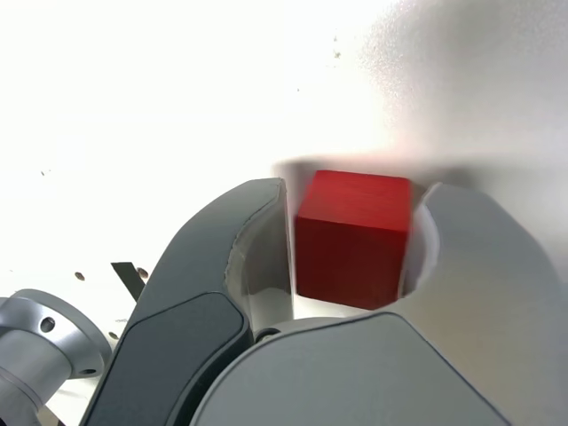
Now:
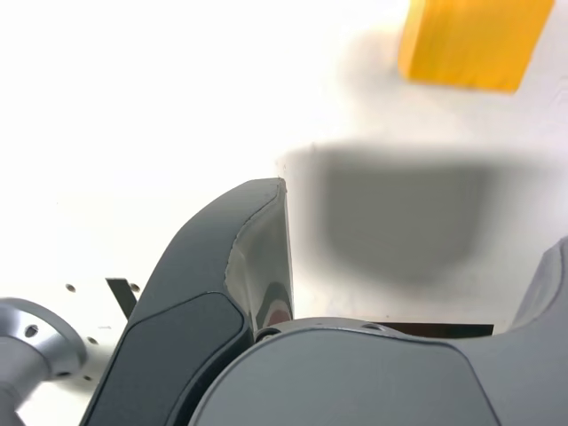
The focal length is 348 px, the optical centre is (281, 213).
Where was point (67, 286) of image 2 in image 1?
[77, 274]
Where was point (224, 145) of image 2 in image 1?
[212, 62]
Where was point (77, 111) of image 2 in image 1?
[34, 47]
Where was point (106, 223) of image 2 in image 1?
[96, 194]
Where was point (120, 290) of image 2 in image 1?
[127, 275]
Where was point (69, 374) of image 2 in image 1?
[94, 371]
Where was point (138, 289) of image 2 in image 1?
[145, 275]
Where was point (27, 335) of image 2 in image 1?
[42, 328]
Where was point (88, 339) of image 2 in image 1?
[109, 334]
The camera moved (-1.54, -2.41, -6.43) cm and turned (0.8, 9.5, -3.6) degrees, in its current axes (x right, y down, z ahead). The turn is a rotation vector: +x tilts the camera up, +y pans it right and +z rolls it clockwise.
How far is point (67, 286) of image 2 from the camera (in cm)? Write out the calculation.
Same point in image 1: (77, 274)
Lens distortion: small
Without the rotation = (77, 274) rotated by (-0.8, -9.5, 3.6) degrees = (-15, 270)
Disparity in x = -15 - 67 = -82 px
Pixels from centre = -15 - 281 = -296 px
Depth = (focal length * move right - pixels from centre * move ahead) / disparity = (348 * (-1.54) - (-296) * (-6.43)) / (-82) = (-535.92 - 1903.28) / (-82) = -2439.2 / (-82) = 29.7 cm
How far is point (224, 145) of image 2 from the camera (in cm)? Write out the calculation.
Same point in image 1: (212, 62)
Lens distortion: small
Without the rotation = (212, 62) rotated by (-0.8, -9.5, 3.6) degrees = (160, 55)
Disparity in y = 55 - 145 = -90 px
Pixels from centre = 55 - 213 = -158 px
Depth = (focal length * move down - pixels from centre * move ahead) / disparity = (348 * (-2.41) - (-158) * (-6.43)) / (-90) = (-838.68 - 1015.94) / (-90) = -1854.62 / (-90) = 20.6 cm
